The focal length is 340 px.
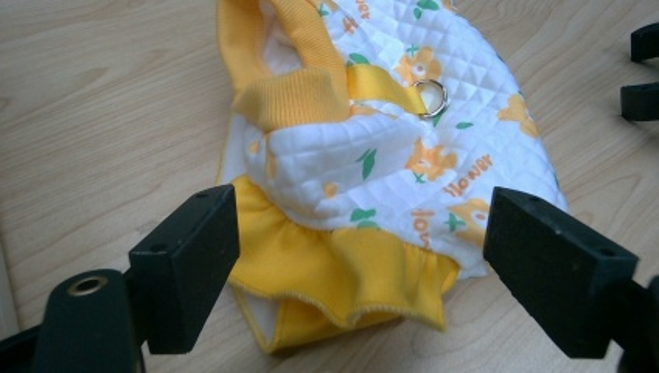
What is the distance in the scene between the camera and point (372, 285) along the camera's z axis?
0.093m

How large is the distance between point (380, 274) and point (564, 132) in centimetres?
18.1

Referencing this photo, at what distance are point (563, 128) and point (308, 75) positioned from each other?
0.176 metres

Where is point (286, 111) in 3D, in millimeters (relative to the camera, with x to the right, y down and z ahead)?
(-15, -28, 125)

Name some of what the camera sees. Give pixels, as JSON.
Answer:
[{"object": "metal ring", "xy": [431, 98]}]

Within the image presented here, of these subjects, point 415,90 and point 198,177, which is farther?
point 415,90

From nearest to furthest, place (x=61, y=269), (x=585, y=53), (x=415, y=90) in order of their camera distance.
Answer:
(x=61, y=269) < (x=415, y=90) < (x=585, y=53)

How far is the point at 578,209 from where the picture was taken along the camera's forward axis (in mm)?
179

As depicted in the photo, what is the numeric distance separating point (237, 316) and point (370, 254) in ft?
0.232

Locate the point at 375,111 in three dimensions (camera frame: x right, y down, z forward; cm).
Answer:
(2.1, -3.3, 15.0)

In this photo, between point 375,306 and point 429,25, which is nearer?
point 375,306

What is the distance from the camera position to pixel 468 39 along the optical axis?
18.9 centimetres

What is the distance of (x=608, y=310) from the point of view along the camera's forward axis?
0.211 ft

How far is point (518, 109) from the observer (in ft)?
0.550

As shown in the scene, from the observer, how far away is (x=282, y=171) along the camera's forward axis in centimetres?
12.1

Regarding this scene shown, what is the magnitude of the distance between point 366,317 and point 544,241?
7.5 cm

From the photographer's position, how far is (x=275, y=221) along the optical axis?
13.6 cm

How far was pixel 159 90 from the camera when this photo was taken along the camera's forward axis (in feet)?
0.639
